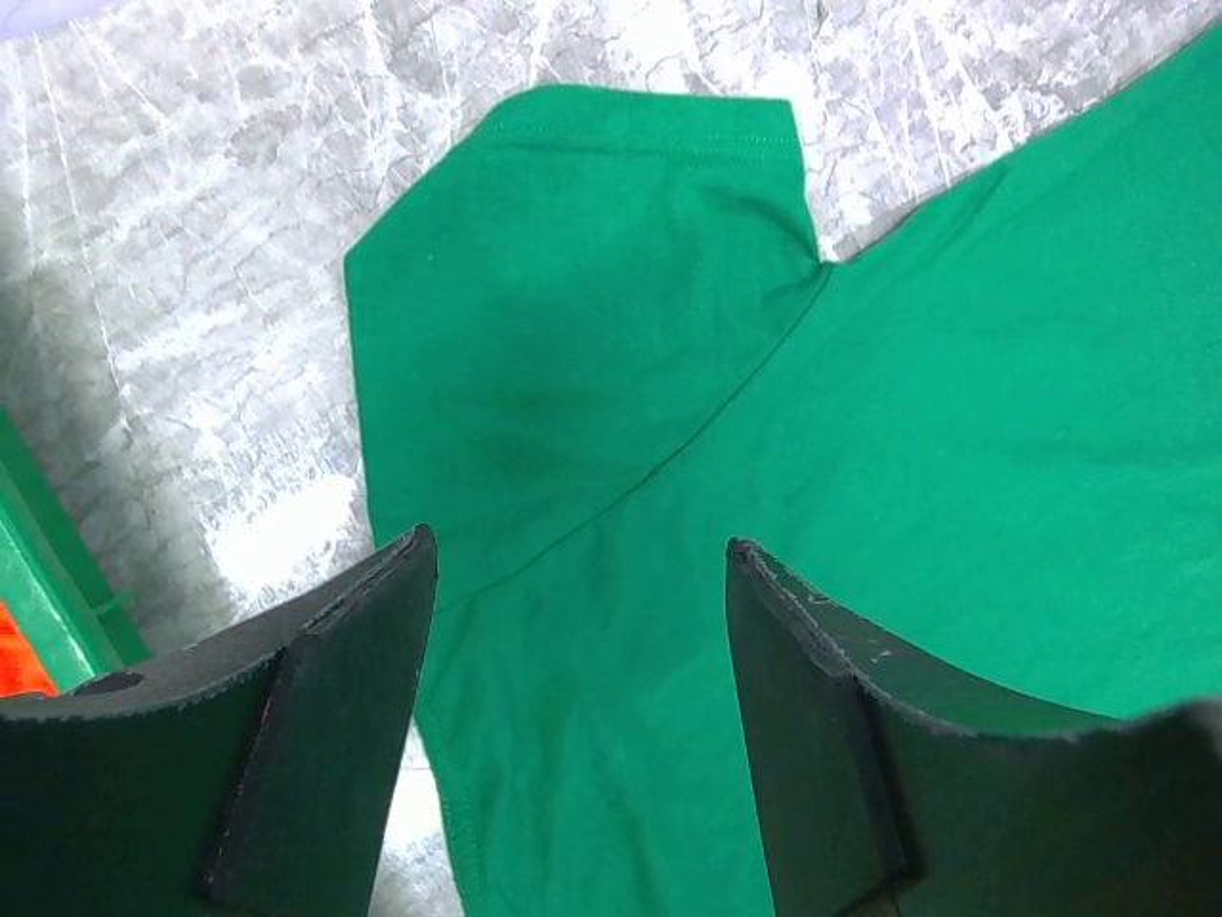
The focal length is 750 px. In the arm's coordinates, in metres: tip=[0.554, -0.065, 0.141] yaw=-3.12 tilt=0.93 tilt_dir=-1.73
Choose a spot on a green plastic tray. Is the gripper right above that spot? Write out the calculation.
Green plastic tray: pixel (58, 593)
Spot straight below the gripper: (516, 521)
Gap right in the picture ≈ -0.124 m
Gap up in the picture ≈ -0.016 m
Picture right, in the arm's axes = (cos(yaw), sin(yaw)) = (cos(-3.12), sin(-3.12)) = (-1.000, -0.022)
Picture up, in the arm's axes = (-sin(yaw), cos(yaw)) = (0.022, -1.000)
Move = gap right · picture right + gap up · picture up = -0.124 · (-1.000, -0.022) + (-0.016) · (0.022, -1.000) = (0.124, 0.019) m
New position = tip + move = (0.554, -0.065) + (0.124, 0.019) = (0.678, -0.046) m
Length of the move = √(0.124² + 0.019²) = 0.125 m
Lined up (within 0.02 m)? 0.125 ≥ 0.02, so no
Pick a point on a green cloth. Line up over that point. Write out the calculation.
Green cloth: pixel (621, 373)
Spot straight below the gripper: (516, 521)
Gap right in the picture ≈ 0.038 m
Gap up in the picture ≈ 0.054 m
Picture right, in the arm's axes = (cos(yaw), sin(yaw)) = (cos(-3.12), sin(-3.12)) = (-1.000, -0.022)
Picture up, in the arm's axes = (-sin(yaw), cos(yaw)) = (0.022, -1.000)
Move = gap right · picture right + gap up · picture up = 0.038 · (-1.000, -0.022) + 0.054 · (0.022, -1.000) = (-0.037, -0.055) m
New position = tip + move = (0.554, -0.065) + (-0.037, -0.055) = (0.517, -0.120) m
Length of the move = √((-0.037)² + (-0.055)²) = 0.066 m
Already lined up (within 0.02 m)? 0.066 ≥ 0.02, so no
